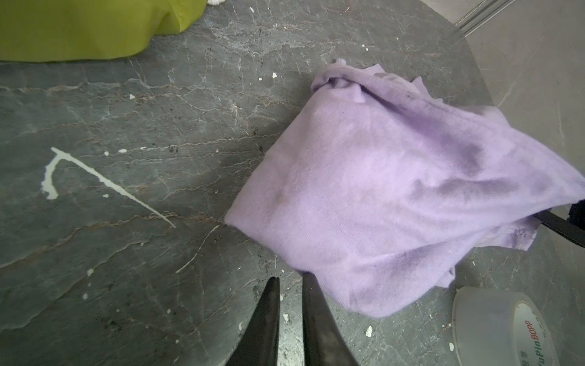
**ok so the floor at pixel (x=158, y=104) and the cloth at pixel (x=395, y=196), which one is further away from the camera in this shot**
floor

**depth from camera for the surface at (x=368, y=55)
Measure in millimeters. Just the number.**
283

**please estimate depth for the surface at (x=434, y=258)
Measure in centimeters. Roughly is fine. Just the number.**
12

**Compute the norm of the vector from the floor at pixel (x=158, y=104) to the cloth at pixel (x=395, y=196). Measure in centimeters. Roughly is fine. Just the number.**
16

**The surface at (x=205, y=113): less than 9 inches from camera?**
Yes

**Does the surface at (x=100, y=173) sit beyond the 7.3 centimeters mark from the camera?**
Yes

